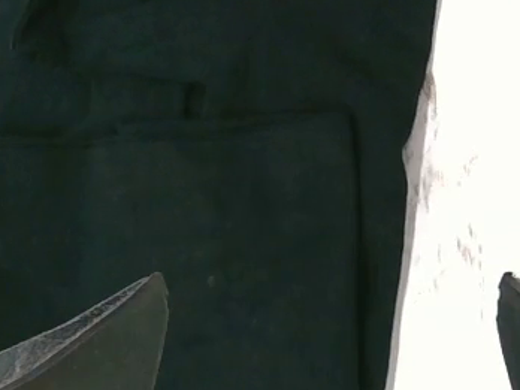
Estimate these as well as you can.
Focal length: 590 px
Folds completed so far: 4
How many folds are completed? 4 folds
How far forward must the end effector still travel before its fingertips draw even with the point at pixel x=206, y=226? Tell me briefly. About 98 millimeters.
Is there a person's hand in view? No
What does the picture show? A dark green, nearly black cloth with folds and seams lies on a bright white surface with some marks, with gripper fingers at the lower edges.
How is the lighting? Uneven; the cloth is dark and the white surface is overexposed
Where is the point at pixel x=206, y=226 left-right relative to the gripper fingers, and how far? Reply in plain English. 61 millimeters left to line up with the point at pixel x=206, y=226.
